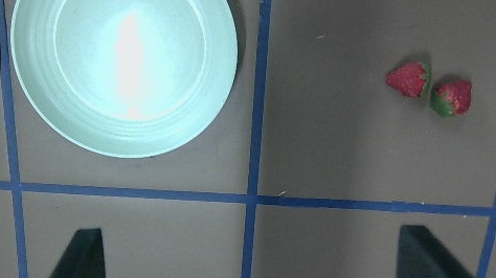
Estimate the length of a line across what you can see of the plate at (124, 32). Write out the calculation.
Physical size ≈ 19.4 cm
Endpoints: (10, 43), (235, 43)
Size in the image = 235 - 10 = 225 px
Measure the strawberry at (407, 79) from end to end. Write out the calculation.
Physical size ≈ 3.7 cm
Endpoints: (385, 79), (430, 79)
Size in the image = 430 - 385 = 45 px
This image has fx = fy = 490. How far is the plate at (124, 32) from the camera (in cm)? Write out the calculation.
Distance from the camera = focal length × physical size / size in the image = 490 × 19.4 / 225 = 42.2 cm
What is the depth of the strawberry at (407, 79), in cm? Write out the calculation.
Distance from the camera = focal length × physical size / size in the image = 490 × 3.7 / 45 = 40.3 cm
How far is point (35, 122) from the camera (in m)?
0.47
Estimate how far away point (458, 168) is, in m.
0.47
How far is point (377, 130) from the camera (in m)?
0.46
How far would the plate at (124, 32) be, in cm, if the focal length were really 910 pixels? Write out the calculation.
Distance from the camera = focal length × physical size / size in the image = 910 × 19.4 / 225 = 78.5 cm
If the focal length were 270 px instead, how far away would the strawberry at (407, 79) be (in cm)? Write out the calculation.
Distance from the camera = focal length × physical size / size in the image = 270 × 3.7 / 45 = 22.2 cm
